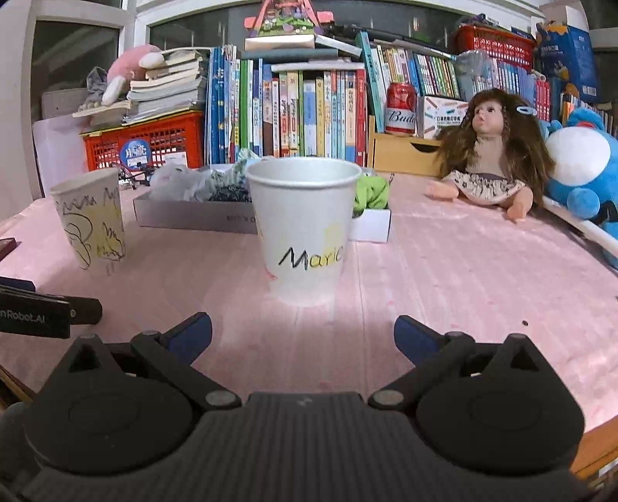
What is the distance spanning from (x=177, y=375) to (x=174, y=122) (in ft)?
2.093

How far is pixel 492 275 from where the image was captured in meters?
0.228

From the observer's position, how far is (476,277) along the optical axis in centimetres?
22.6

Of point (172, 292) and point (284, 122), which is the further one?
point (284, 122)

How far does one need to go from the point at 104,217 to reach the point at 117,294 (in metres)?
0.067

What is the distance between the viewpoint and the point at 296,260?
176 millimetres

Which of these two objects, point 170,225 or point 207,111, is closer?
point 170,225

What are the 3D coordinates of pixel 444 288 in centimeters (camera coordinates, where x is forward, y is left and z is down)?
(21.4, -11.2, 3.4)

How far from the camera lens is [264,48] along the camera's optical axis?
53.2 cm

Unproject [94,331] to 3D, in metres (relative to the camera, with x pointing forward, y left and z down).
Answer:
(0.157, 0.150, 0.060)

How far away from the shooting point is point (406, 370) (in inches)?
5.61

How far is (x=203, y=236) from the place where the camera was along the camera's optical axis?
294mm

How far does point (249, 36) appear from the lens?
1.828ft

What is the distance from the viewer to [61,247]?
26.8 centimetres

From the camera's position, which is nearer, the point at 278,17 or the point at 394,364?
the point at 394,364

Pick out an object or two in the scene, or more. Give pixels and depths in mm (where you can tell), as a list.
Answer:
- doll (490,154): 400 mm
- red can (401,108): 520 mm
- blue plush (583,173)

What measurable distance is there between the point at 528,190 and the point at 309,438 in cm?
47.6

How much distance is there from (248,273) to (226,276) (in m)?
0.019
